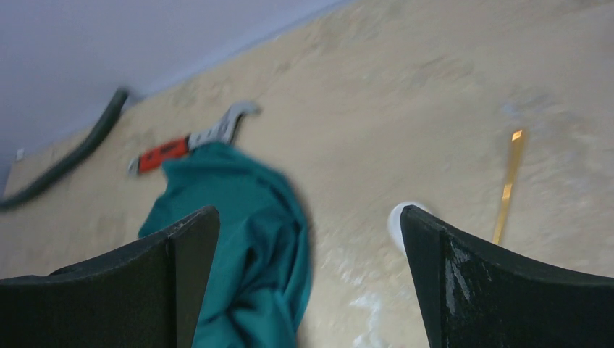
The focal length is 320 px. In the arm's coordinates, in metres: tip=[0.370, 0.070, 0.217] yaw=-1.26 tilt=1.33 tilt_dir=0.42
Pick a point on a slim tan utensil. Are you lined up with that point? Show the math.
Slim tan utensil: pixel (518, 137)
Where the gripper would land if lowered straight down: (393, 267)
Gap right in the picture ≈ 0.140 m
Gap up in the picture ≈ 0.119 m
Picture right, in the arm's axes = (cos(yaw), sin(yaw)) = (cos(-1.26), sin(-1.26)) = (0.306, -0.952)
Picture up, in the arm's axes = (-sin(yaw), cos(yaw)) = (0.952, 0.306)
Move = gap right · picture right + gap up · picture up = 0.140 · (0.306, -0.952) + 0.119 · (0.952, 0.306) = (0.156, -0.097) m
Target = tip + move = (0.370, 0.070) + (0.156, -0.097) = (0.526, -0.027) m
Length of the move = √(0.156² + (-0.097)²) = 0.184 m
Lined up (within 0.02 m)? 0.184 ≥ 0.02, so no
